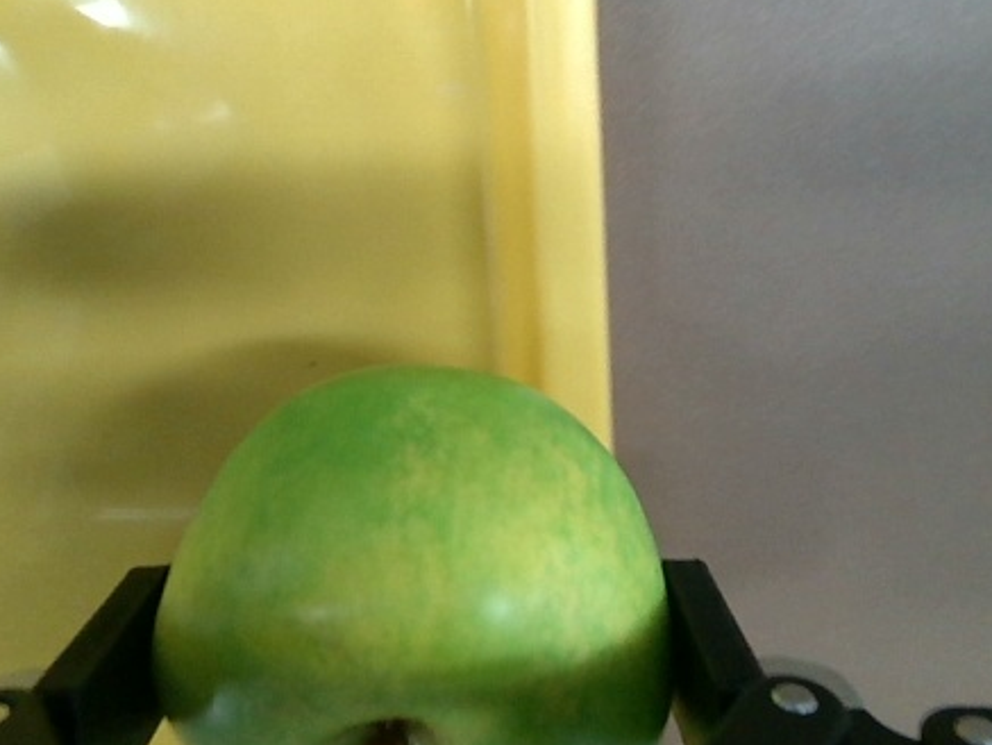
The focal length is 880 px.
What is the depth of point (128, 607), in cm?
13.5
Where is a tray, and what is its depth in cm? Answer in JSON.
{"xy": [552, 57], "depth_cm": 16.8}
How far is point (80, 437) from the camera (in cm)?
21.9
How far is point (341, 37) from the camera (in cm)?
19.5
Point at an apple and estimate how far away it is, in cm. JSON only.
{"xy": [416, 591], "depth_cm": 11.2}
